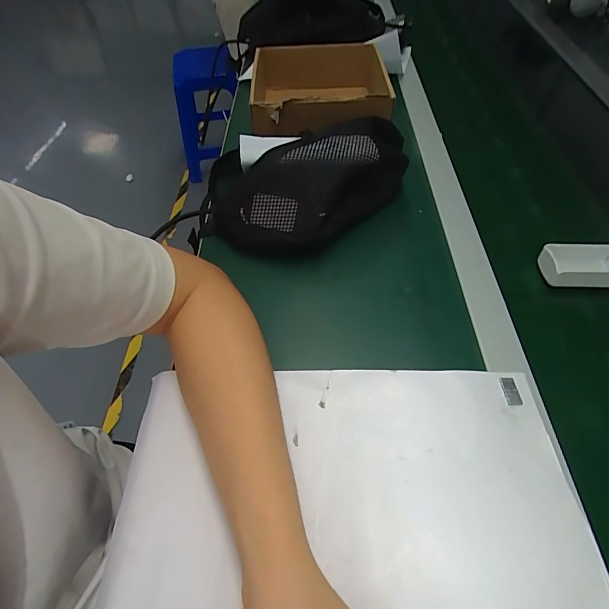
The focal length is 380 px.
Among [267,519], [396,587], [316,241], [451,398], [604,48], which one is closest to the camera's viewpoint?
[267,519]

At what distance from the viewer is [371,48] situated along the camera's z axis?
0.60 m

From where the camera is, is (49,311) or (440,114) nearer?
(49,311)

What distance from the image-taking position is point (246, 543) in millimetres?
222

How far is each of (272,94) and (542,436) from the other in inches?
28.54

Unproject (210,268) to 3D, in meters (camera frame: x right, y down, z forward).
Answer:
(-0.086, -0.033, 0.346)

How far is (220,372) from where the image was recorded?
286mm

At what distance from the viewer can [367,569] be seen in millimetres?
262

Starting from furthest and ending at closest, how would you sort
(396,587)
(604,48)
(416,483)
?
(604,48), (416,483), (396,587)

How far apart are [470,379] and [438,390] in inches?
1.23

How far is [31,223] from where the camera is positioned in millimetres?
224

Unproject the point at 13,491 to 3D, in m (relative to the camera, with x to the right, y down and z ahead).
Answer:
(-0.198, 0.127, 0.258)

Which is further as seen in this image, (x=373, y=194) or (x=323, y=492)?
(x=373, y=194)

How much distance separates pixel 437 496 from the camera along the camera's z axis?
0.936ft

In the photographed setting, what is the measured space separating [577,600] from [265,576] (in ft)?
0.66

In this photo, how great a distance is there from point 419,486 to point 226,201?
368mm

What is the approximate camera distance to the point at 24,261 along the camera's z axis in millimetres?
215

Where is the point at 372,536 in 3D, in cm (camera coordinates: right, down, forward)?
(4.9, 16.7, 27.4)

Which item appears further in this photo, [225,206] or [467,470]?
[225,206]

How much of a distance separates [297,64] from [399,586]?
719mm

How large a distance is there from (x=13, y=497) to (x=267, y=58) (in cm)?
72.0

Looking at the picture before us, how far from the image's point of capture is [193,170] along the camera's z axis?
1.97 m

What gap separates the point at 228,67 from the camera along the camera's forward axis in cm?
163.6
